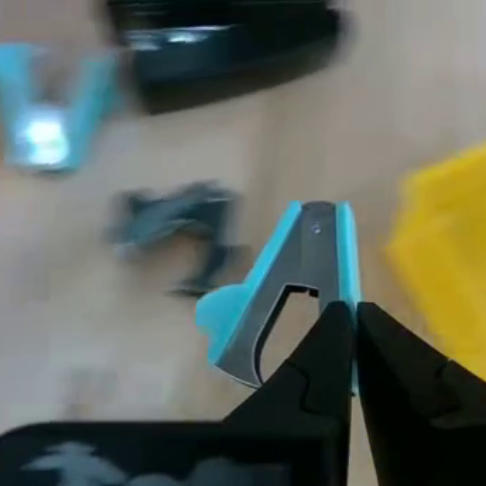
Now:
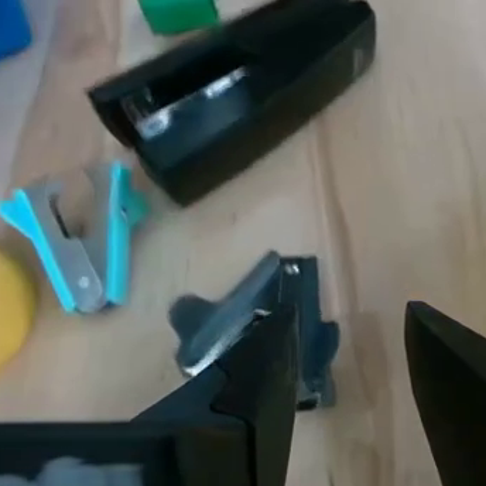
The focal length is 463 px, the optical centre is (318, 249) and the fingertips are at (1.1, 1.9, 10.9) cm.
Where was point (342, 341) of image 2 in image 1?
[237, 263]
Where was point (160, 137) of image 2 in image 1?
[150, 53]
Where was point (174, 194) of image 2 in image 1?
[149, 103]
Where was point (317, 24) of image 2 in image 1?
[302, 18]
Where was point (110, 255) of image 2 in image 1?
[77, 131]
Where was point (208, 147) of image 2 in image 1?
[189, 79]
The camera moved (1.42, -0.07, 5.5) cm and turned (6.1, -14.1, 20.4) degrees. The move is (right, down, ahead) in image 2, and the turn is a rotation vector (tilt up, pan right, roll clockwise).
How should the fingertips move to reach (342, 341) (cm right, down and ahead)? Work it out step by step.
Match in image 1: (237, 263)
Lens distortion: small
Without the rotation = (237, 263) rotated by (-6.1, 14.1, -20.4) degrees = (368, 319)
Disparity in x = 368 - 342 = 26 px
Pixels from centre = 368 - 318 = 50 px
Depth = (focal length * move right - pixels from centre * move ahead) / disparity = (463 * 1.42 - 50 * 5.5) / 26 = (657.46 - 275) / 26 = 382.46 / 26 = 14.7 cm
Right of the camera = (x - centre x) * depth / focal length = (342 - 318) * 14.7 / 463 = 0.8 cm
Down from the camera = (y - centre y) * depth / focal length = (341 - 249) * 14.7 / 463 = 2.9 cm
From the fingertips = (right, down, depth) - fingertips = (0.8, 2.9, 14.7) - (1.1, 1.9, 10.9) = (-0.3, 1.0, 3.8) cm
Between the fingers? no
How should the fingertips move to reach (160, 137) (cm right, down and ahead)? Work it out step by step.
Match in image 1: (150, 53)
Lens distortion: small
Without the rotation = (150, 53) rotated by (-6.1, 14.1, -20.4) degrees = (229, 163)
Disparity in x = 229 - 160 = 69 px
Pixels from centre = 229 - 318 = -89 px
Depth = (focal length * move right - pixels from centre * move ahead) / disparity = (463 * 1.42 - (-89) * 5.5) / 69 = (657.46 - (-489.5)) / 69 = 1146.96 / 69 = 16.6 cm
Right of the camera = (x - centre x) * depth / focal length = (160 - 318) * 16.6 / 463 = -5.7 cm
Down from the camera = (y - centre y) * depth / focal length = (137 - 249) * 16.6 / 463 = -4.0 cm
From the fingertips = (right, down, depth) - fingertips = (-5.7, -4.0, 16.6) - (1.1, 1.9, 10.9) = (-6.8, -5.9, 5.7) cm
Between the fingers? no
